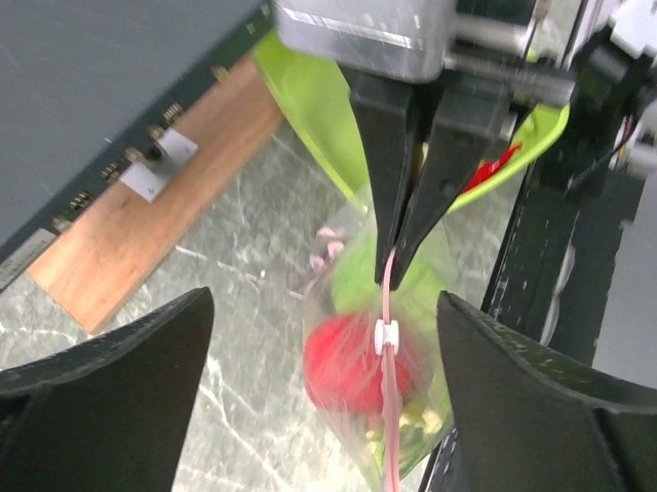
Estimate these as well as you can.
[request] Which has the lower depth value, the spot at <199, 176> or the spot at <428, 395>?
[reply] The spot at <428, 395>.
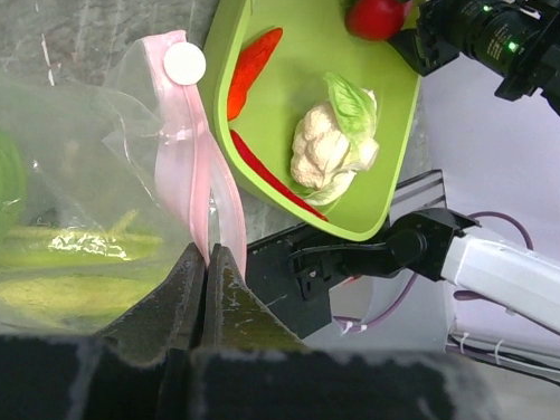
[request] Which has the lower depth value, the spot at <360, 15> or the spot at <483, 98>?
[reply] The spot at <360, 15>.
